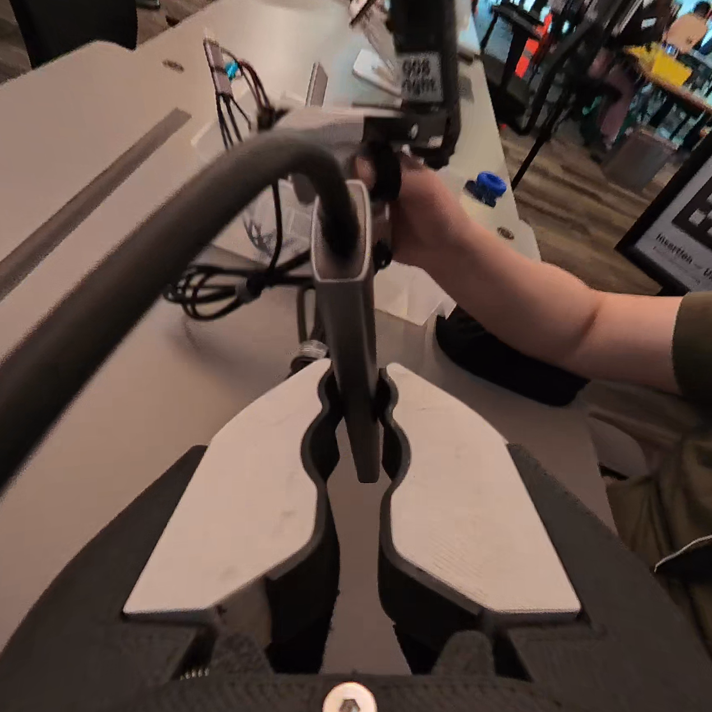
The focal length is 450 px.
- Of the surface at (439, 22) and the surface at (549, 106), which is a longer way from the camera?
- The surface at (549, 106).
- Estimate depth: the surface at (162, 346).
- I'd estimate 38.9 centimeters.
- Determine the distance from the surface at (549, 106) to the surface at (479, 144).
- approx 370.5 centimeters
- Please determine how far apart the surface at (439, 22) and the surface at (29, 238) are.
- 37.9 centimeters or so.
